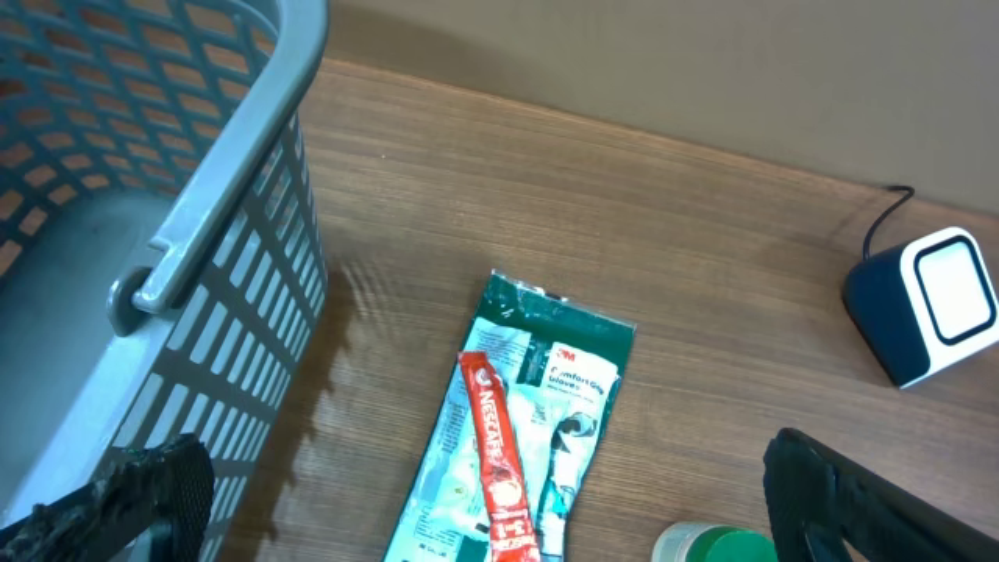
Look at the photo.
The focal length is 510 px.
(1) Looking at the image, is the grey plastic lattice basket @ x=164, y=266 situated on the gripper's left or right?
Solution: Left
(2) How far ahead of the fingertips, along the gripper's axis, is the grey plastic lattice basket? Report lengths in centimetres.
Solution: Approximately 7.2 cm
